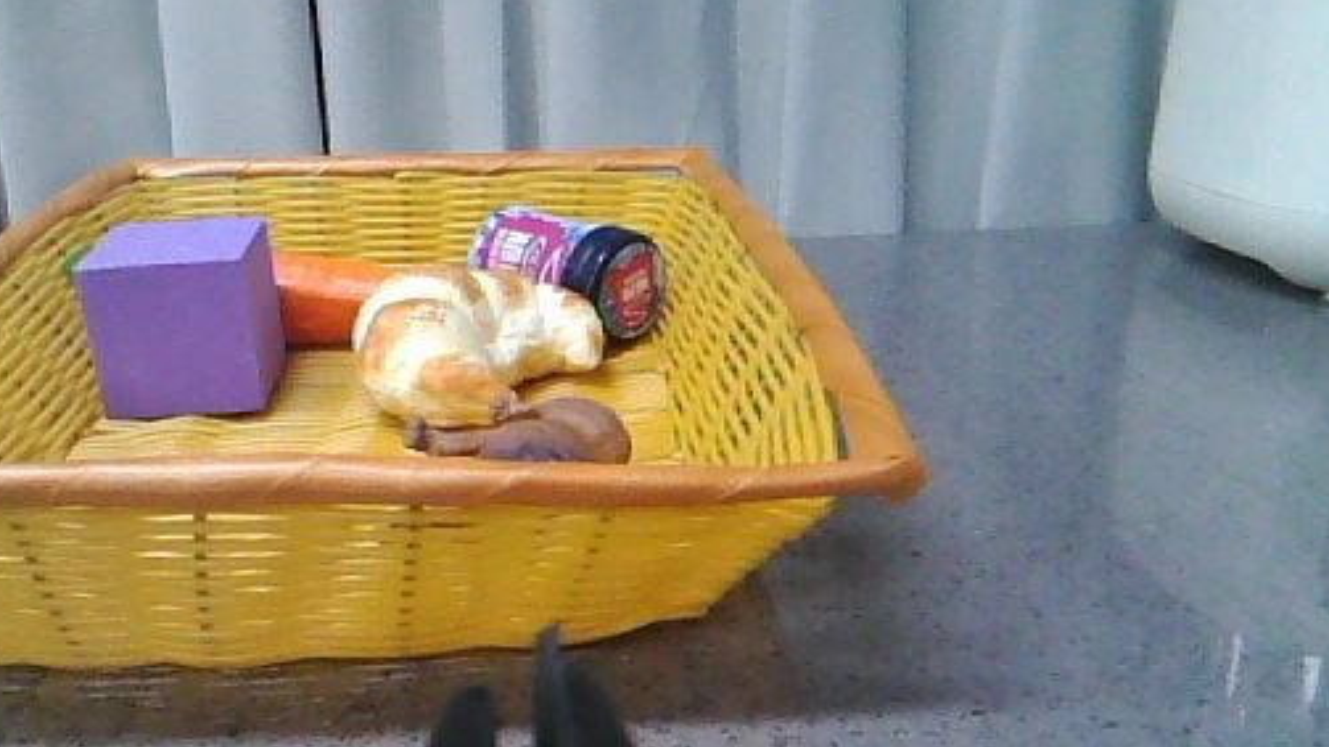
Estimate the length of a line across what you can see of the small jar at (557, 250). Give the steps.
Real size ≈ 8.2 cm
Opposite edges: (492, 217), (662, 303)
Apparent size = sqrt((662 - 492)^2 + (303 - 217)^2) = 191 px
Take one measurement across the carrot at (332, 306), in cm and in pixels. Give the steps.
Real size ≈ 3.6 cm
Opposite edges: (332, 257), (332, 344)
Apparent size = 344 - 257 = 87 px
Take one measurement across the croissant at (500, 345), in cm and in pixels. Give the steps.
Real size ≈ 9.6 cm
Opposite edges: (355, 345), (601, 345)
Apparent size = 601 - 355 = 246 px
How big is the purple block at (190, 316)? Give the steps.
Real size ≈ 7.0 cm
Opposite edges: (88, 323), (278, 311)
Apparent size = sqrt((278 - 88)^2 + (323 - 311)^2) = 190 px
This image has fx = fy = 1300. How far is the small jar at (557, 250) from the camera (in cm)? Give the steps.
Depth = focal length * real size / apparent size = 1300 * 8.2 / 191 = 55.8 cm
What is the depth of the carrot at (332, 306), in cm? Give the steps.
Depth = focal length * real size / apparent size = 1300 * 3.6 / 87 = 53.8 cm
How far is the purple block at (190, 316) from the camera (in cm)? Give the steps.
Depth = focal length * real size / apparent size = 1300 * 7.0 / 190 = 47.9 cm
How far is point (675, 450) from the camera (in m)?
0.441
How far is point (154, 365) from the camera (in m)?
0.475
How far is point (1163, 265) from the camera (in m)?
0.663
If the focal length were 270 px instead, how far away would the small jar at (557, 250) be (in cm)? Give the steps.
Depth = focal length * real size / apparent size = 270 * 8.2 / 191 = 11.6 cm
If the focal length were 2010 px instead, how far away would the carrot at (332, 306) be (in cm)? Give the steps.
Depth = focal length * real size / apparent size = 2010 * 3.6 / 87 = 83.2 cm
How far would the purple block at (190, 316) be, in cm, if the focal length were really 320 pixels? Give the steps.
Depth = focal length * real size / apparent size = 320 * 7.0 / 190 = 11.8 cm
